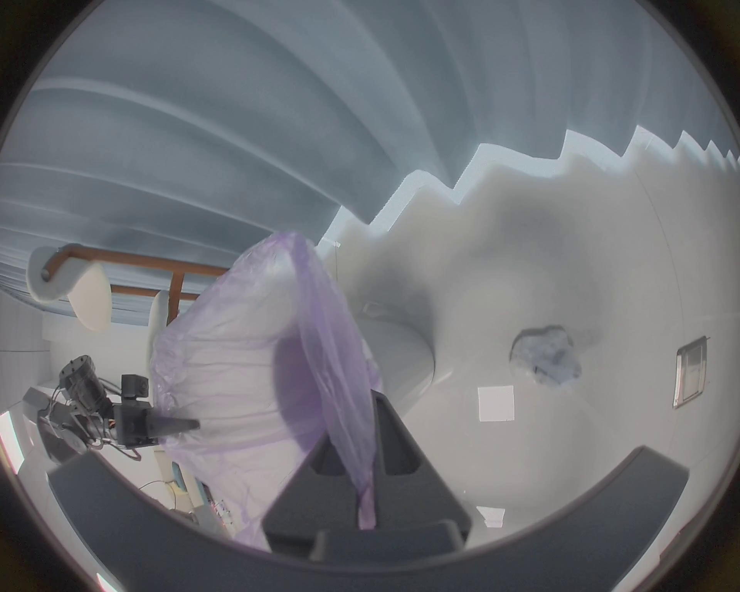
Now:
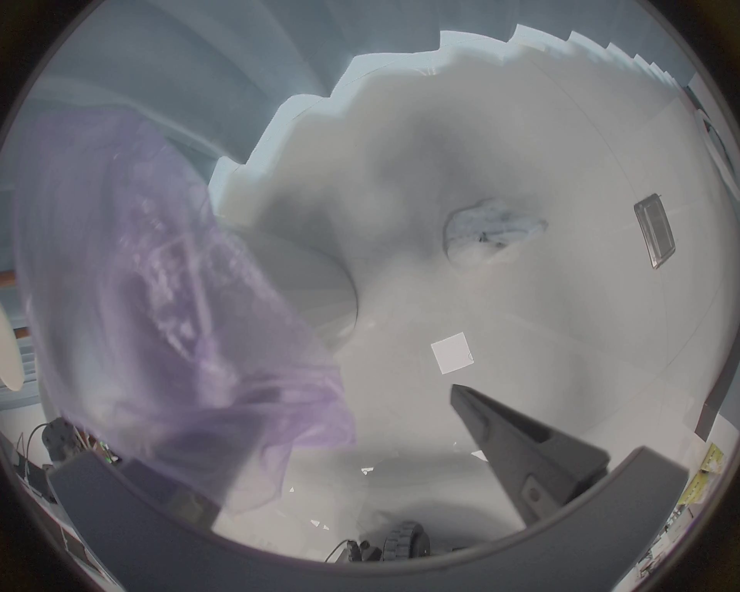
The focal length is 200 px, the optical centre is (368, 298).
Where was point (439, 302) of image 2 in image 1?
[492, 392]
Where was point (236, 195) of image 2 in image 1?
[351, 243]
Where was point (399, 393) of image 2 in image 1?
[439, 442]
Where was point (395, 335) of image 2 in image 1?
[452, 402]
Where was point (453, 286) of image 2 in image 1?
[505, 384]
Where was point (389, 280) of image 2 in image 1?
[461, 364]
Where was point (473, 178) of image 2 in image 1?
[550, 305]
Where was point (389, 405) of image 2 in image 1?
[429, 447]
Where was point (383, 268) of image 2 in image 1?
[460, 353]
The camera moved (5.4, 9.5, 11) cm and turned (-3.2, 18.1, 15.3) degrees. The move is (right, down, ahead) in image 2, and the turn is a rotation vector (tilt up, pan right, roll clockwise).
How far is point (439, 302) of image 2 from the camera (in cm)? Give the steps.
Same point in image 1: (492, 392)
Lens distortion: too large to triangulate
Depth ~ 26.7 cm
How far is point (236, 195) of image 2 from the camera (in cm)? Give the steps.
Same point in image 1: (351, 243)
Lens distortion: too large to triangulate
Depth ~ 37.9 cm
